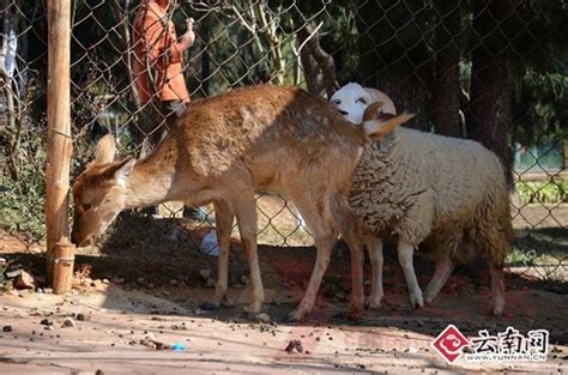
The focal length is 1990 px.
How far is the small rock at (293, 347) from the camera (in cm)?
895.9
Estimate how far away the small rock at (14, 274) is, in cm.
1076.7
